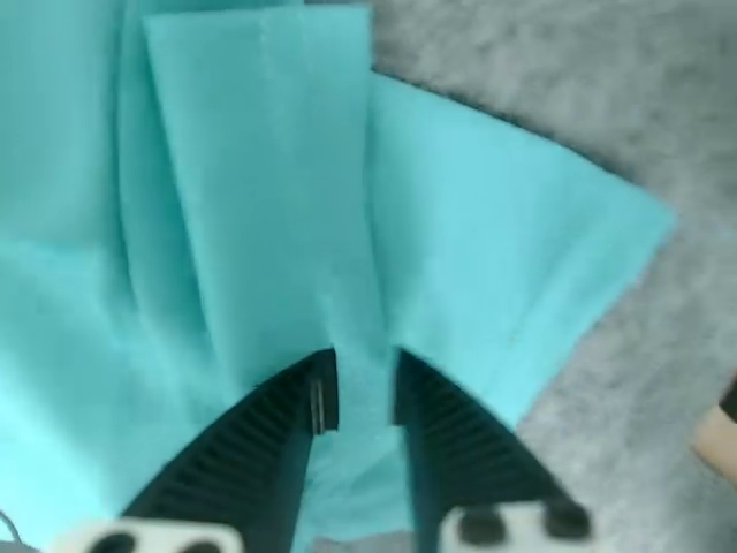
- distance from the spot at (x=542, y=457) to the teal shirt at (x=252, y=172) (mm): 124
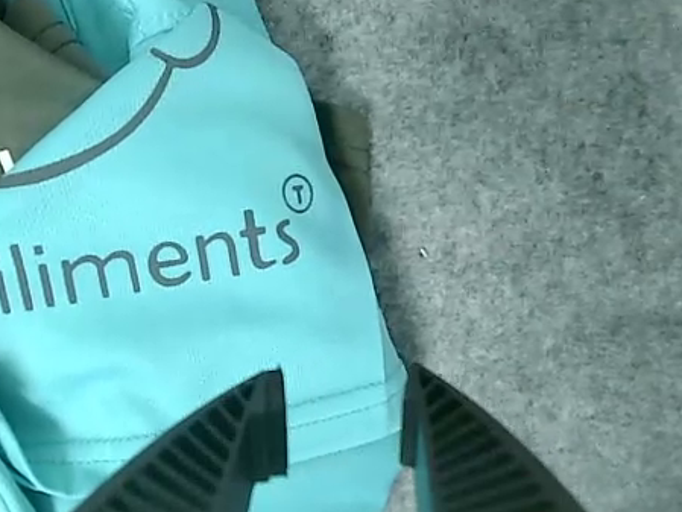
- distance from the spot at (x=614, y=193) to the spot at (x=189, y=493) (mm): 193
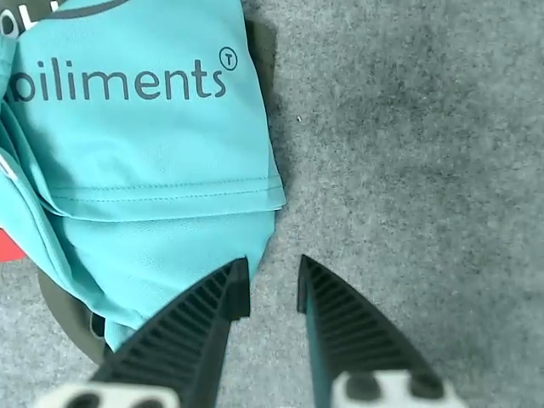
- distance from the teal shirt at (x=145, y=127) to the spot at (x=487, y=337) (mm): 245
